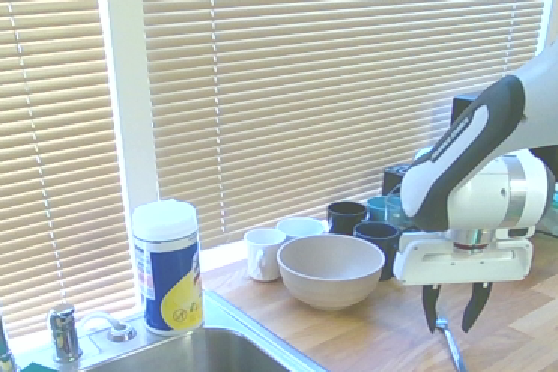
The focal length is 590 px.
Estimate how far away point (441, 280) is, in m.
0.89
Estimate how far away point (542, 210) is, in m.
0.72
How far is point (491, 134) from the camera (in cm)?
59.4
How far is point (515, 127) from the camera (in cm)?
57.5
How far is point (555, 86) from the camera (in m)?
0.54
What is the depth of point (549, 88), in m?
0.54
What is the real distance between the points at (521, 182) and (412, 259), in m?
0.20
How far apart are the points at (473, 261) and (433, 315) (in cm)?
10.6
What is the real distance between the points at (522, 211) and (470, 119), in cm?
16.8
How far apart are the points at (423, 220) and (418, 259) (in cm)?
15.9
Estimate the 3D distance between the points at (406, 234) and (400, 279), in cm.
6.9
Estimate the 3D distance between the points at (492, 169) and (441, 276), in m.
0.22
